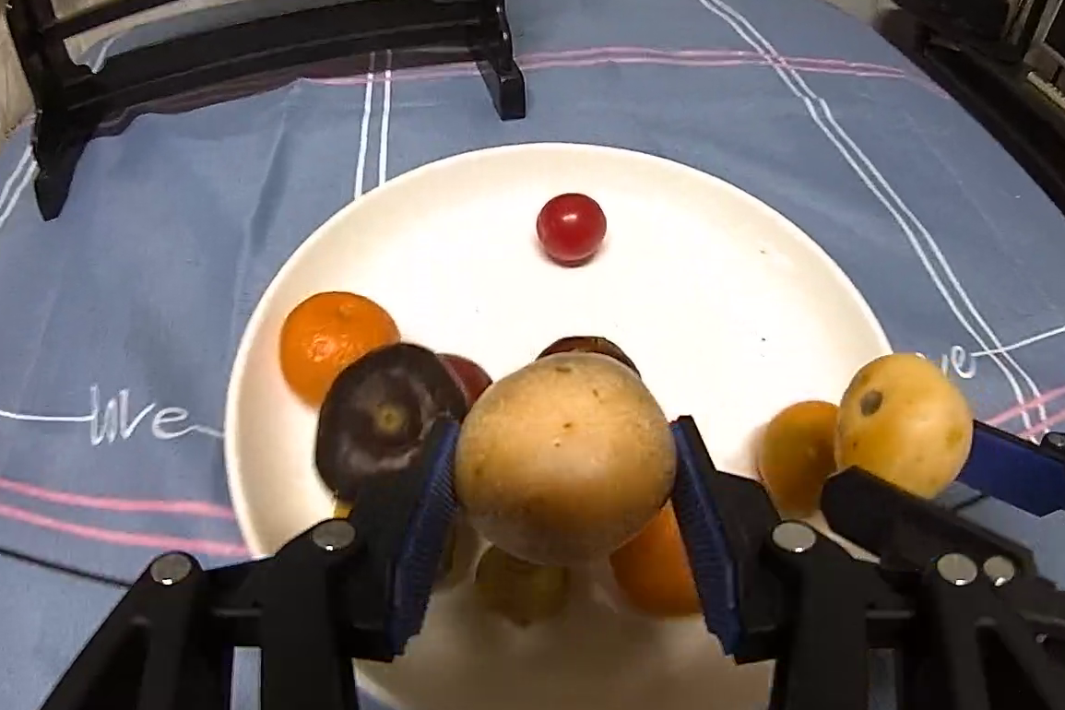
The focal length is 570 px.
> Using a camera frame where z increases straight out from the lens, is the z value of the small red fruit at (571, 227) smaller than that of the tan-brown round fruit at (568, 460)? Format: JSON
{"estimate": "no"}
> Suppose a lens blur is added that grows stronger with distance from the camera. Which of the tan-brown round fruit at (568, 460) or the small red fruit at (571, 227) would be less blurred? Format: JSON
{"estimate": "the tan-brown round fruit"}
